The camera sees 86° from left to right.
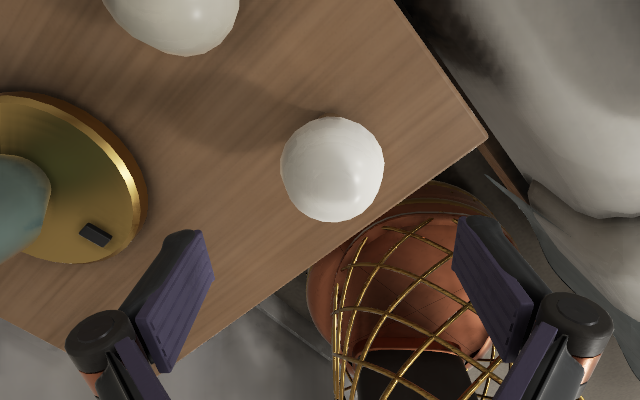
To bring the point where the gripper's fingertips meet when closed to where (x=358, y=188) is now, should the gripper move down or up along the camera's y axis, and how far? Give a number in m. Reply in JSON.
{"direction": "up", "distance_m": 0.025}

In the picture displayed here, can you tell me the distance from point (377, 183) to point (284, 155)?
5.2 cm

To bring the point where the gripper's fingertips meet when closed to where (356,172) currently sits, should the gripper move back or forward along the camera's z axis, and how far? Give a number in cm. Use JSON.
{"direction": "forward", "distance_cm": 3.4}

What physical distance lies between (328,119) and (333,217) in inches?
2.06

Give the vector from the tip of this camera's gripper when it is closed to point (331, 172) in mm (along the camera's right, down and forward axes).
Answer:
(2, -32, 31)

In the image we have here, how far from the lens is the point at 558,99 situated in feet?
0.86

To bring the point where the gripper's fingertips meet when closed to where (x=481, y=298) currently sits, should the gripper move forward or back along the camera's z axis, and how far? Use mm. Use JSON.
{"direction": "back", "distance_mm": 25}

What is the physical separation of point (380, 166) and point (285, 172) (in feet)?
0.17

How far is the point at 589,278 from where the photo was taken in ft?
1.27

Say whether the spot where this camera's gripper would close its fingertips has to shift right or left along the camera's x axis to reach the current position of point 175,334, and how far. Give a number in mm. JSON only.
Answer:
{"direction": "left", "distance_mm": 49}

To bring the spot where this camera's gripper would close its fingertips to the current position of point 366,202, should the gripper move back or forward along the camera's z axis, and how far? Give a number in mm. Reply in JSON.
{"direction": "forward", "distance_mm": 47}

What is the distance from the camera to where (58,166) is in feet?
0.85

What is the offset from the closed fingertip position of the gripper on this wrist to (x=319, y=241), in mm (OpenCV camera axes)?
(-4, 20, 181)

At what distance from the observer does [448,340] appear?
90.6 cm

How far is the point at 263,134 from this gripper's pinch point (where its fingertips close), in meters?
0.16

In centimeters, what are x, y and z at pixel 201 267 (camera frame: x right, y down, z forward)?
(-4.5, 2.6, 13.0)

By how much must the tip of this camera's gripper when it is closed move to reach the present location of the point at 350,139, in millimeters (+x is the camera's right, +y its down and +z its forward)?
(11, -49, 34)

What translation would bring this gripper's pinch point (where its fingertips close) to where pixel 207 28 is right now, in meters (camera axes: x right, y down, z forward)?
(-0.052, -0.092, 0.011)

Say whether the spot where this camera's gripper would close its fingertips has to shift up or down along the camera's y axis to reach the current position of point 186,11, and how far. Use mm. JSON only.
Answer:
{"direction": "up", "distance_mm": 94}

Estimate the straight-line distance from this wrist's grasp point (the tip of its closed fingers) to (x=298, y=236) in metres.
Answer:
0.18
